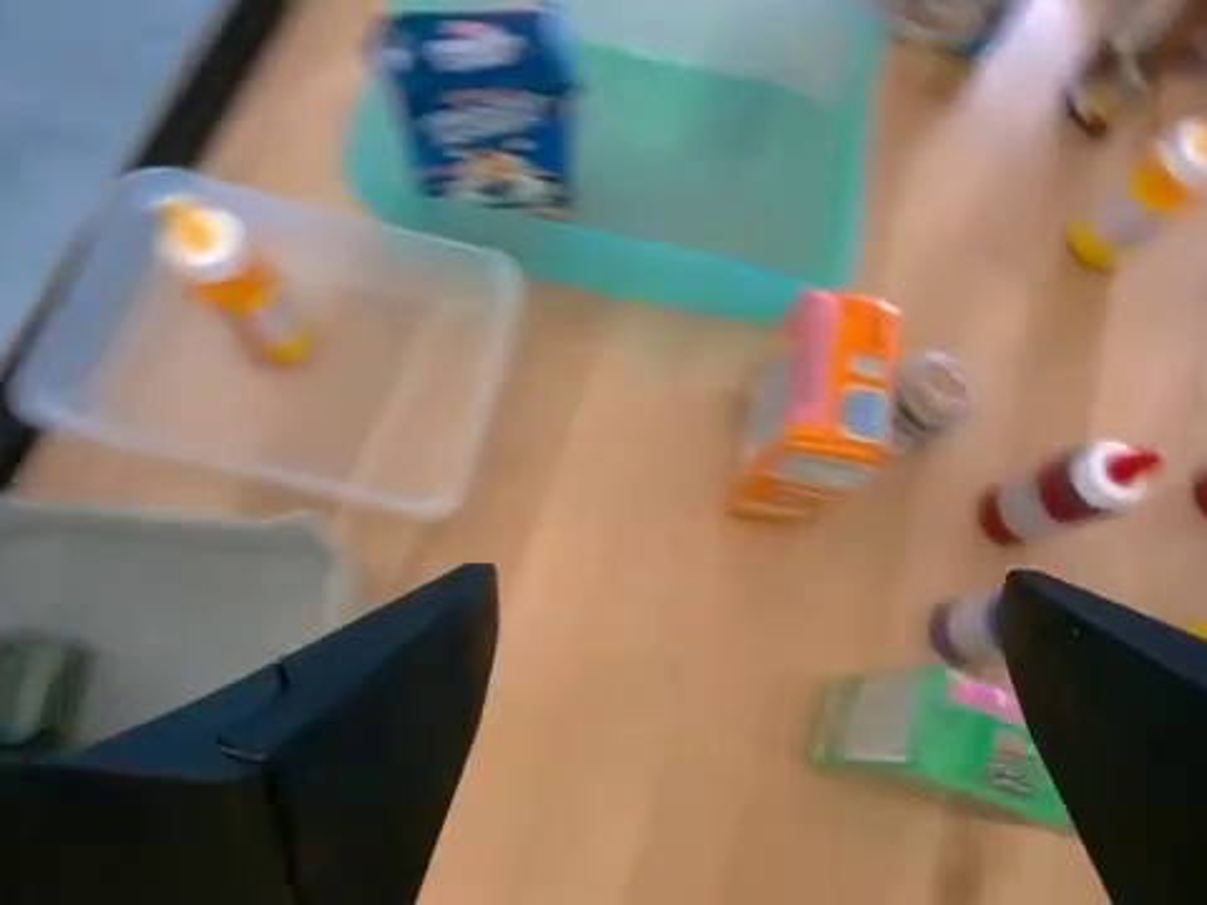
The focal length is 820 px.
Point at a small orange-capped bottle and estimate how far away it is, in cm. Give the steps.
Location: (207, 252)
Edges: (206, 302), (261, 258)
Span in the image = sqrt((261 - 206)**2 + (302 - 258)**2) = 70 px
Actual span ~ 3.0 cm
Depth = focal length * actual span / span in the image = 820 * 3.0 / 70 = 35.1 cm
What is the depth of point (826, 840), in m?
0.388
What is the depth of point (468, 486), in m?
0.410
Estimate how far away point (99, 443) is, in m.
0.393
